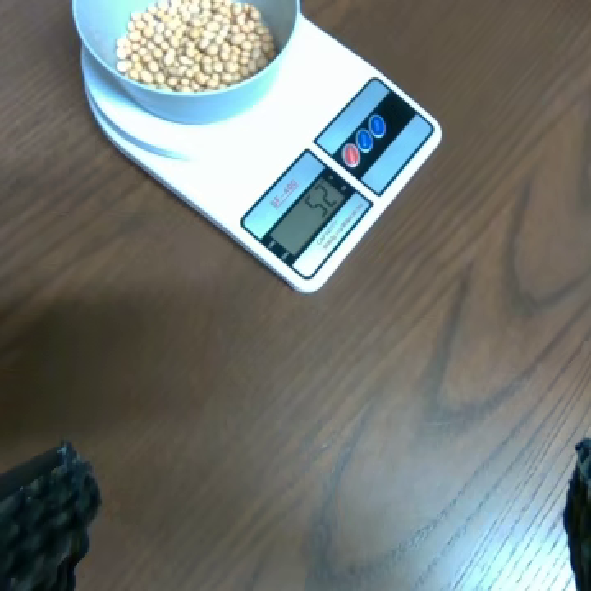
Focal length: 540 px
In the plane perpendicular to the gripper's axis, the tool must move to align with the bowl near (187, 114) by 8 cm left and 3 cm up.
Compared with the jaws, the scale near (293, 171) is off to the left.
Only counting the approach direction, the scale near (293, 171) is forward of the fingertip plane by 26 cm.
